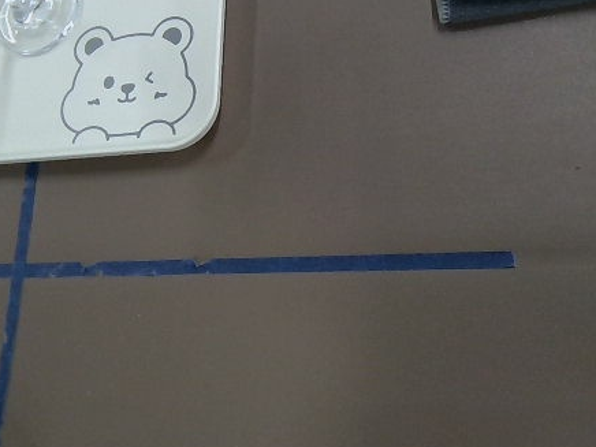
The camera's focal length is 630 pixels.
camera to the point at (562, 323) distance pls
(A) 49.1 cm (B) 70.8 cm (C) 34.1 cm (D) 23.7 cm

C

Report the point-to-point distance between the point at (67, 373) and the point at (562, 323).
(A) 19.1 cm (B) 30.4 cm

B

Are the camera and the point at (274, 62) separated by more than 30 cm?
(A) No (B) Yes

B

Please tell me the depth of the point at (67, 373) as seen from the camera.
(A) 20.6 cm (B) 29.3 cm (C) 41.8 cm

C

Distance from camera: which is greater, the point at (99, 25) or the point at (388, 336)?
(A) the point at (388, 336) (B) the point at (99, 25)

B

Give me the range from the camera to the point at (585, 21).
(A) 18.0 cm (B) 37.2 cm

B

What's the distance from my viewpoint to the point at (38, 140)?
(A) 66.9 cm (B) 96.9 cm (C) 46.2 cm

C

